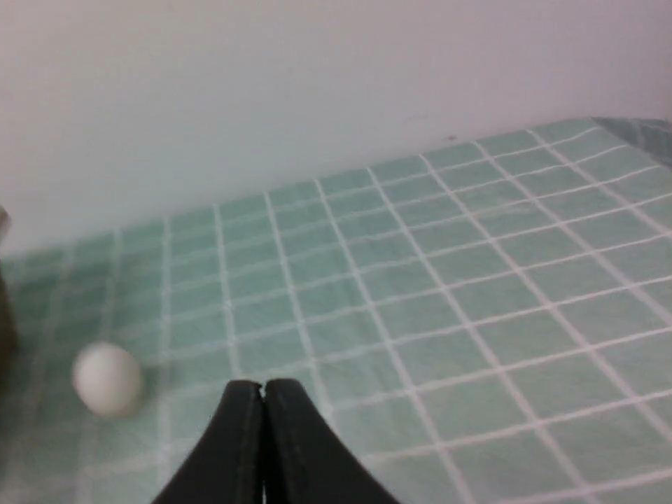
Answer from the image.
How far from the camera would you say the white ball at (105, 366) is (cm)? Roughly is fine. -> 39
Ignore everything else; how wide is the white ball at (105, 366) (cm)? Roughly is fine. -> 4
